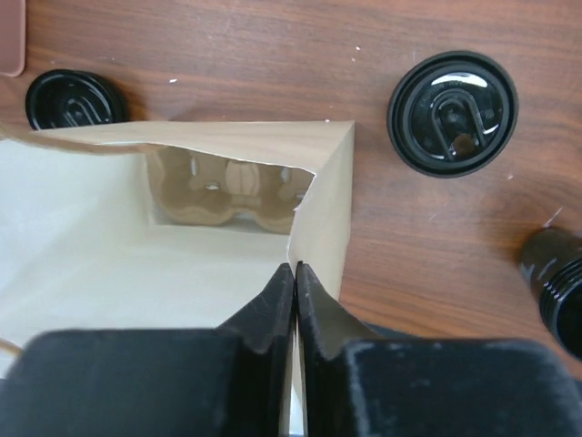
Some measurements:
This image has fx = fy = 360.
Report the depth value at point 88,29. (in inches) Reply in plain English.
That's 15.2 in.
Can you tell how far point 296,176 is from the camera (inches)? Reply in plain English.
14.9 in.
Let me check the distance from point 567,411 to point 88,29. (in inches) Reply in plain English.
Around 19.4 in, point to point.
Say which is nearer to the lens: point 275,243 or point 567,411. Reply in plain English.
Point 567,411 is nearer the lens.
I want to know how far point 147,215 is from the camera. (in inches) Reply in plain English.
Close to 15.0 in.
